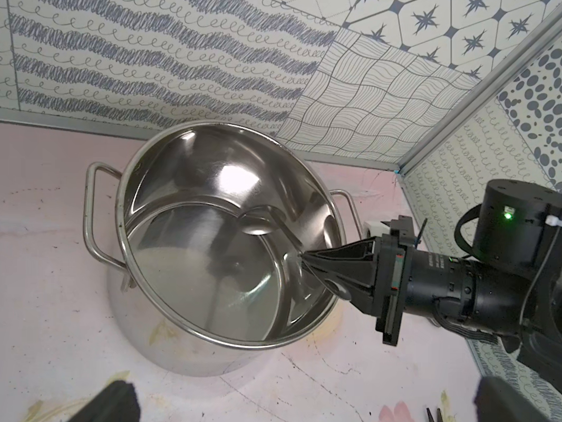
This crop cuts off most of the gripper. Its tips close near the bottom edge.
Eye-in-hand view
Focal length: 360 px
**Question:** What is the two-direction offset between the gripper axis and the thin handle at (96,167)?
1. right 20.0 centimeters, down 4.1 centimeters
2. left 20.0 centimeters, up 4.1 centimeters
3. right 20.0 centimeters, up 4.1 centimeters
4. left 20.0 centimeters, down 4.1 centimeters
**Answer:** 4.

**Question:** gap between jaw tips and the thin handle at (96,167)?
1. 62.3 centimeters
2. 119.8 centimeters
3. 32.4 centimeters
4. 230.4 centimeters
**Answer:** 3.

